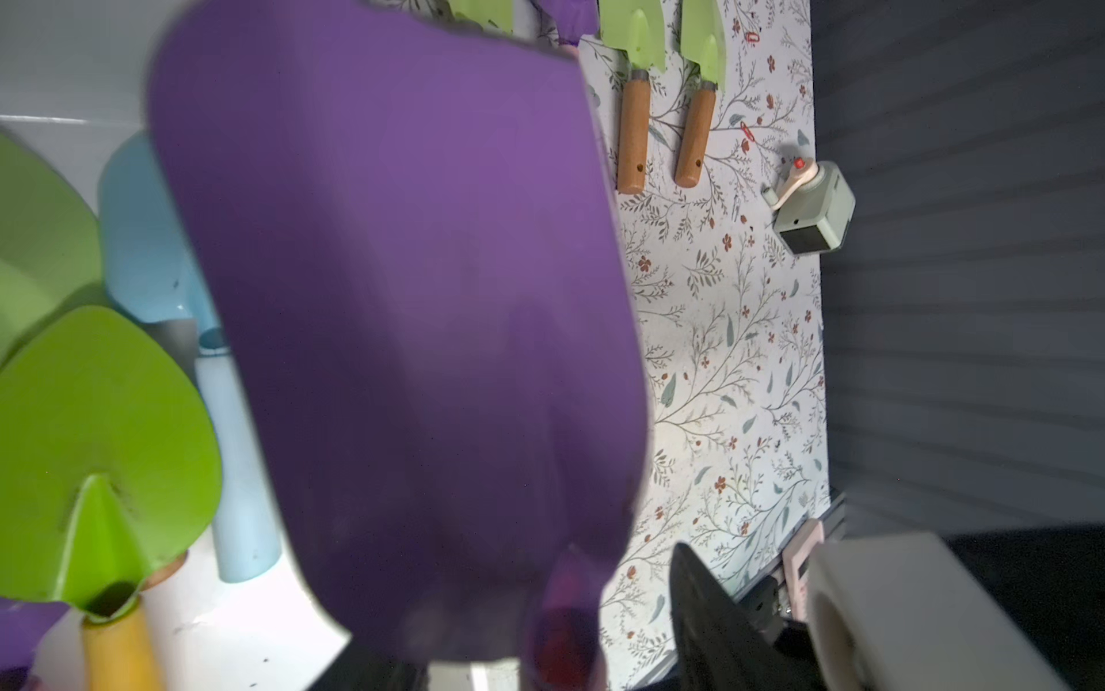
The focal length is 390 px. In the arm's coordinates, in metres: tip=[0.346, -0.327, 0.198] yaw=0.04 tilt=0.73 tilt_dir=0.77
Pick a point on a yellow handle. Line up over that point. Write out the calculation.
Yellow handle: pixel (121, 660)
Going straight down, the gripper lands at: (397, 431)
Error right in the picture ≈ -0.110 m
Error up in the picture ≈ -0.063 m
Picture right, in the arm's axes = (cos(yaw), sin(yaw)) = (cos(0.04), sin(0.04)) = (0.999, 0.040)
Picture up, in the arm's axes = (-sin(yaw), cos(yaw)) = (-0.040, 0.999)
Move = error right × picture right + error up × picture up = -0.110 × (0.999, 0.040) + (-0.063) × (-0.040, 0.999) = (-0.107, -0.067) m
Target = tip + move = (0.346, -0.327) + (-0.107, -0.067) = (0.239, -0.394) m
Length of the move = √((-0.107)² + (-0.067)²) = 0.126 m
Lined up before moving (within 0.02 m)? 0.126 ≥ 0.02, so no
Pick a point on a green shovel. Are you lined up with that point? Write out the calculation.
Green shovel: pixel (704, 34)
Going straight down, the gripper lands at: (397, 431)
Error right in the picture ≈ 0.270 m
Error up in the picture ≈ 0.322 m
Picture right, in the arm's axes = (cos(yaw), sin(yaw)) = (cos(0.04), sin(0.04)) = (0.999, 0.040)
Picture up, in the arm's axes = (-sin(yaw), cos(yaw)) = (-0.040, 0.999)
Move = error right × picture right + error up × picture up = 0.270 × (0.999, 0.040) + 0.322 × (-0.040, 0.999) = (0.257, 0.332) m
Target = tip + move = (0.346, -0.327) + (0.257, 0.332) = (0.603, 0.005) m
Length of the move = √(0.257² + 0.332²) = 0.420 m
Lined up (within 0.02 m)? 0.420 ≥ 0.02, so no
